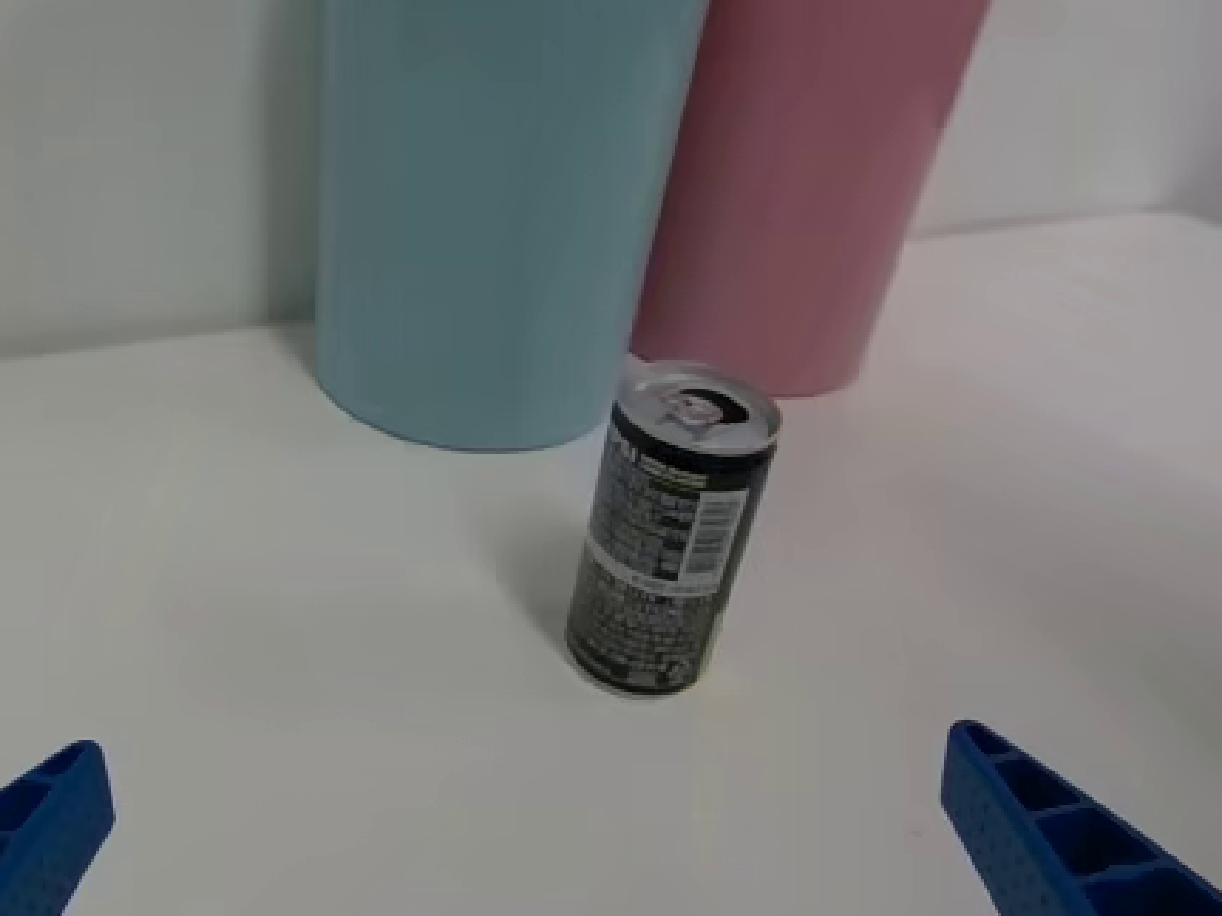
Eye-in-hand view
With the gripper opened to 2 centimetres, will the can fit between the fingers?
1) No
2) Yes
1
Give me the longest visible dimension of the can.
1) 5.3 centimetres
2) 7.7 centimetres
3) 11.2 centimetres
3
